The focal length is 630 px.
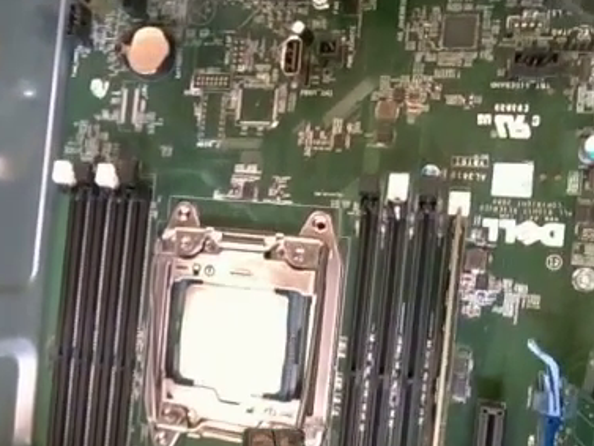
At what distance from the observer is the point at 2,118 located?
23.3 centimetres

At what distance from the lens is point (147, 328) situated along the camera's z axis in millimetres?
250

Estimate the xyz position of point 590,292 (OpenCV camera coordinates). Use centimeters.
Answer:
(9.9, 2.4, 22.1)

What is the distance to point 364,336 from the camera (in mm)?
232

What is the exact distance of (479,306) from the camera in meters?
0.228

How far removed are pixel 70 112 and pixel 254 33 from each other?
8.8 centimetres

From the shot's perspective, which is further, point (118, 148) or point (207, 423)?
point (118, 148)

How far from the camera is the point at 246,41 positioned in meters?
0.252

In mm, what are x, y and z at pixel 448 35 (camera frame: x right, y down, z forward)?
(54, -68, 237)

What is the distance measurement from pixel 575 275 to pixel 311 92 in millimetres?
115

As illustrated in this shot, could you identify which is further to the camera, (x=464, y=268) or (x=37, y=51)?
(x=37, y=51)

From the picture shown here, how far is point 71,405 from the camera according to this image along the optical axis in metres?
0.253

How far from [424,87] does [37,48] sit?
0.512 ft

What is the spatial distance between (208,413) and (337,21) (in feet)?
0.523

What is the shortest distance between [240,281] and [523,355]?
0.343 ft

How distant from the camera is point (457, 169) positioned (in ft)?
0.763

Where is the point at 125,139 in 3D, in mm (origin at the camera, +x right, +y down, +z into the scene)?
(-73, -35, 261)

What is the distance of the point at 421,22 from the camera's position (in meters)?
0.239

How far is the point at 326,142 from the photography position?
0.243 m

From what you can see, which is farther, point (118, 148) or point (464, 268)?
point (118, 148)

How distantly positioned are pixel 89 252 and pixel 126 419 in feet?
0.236
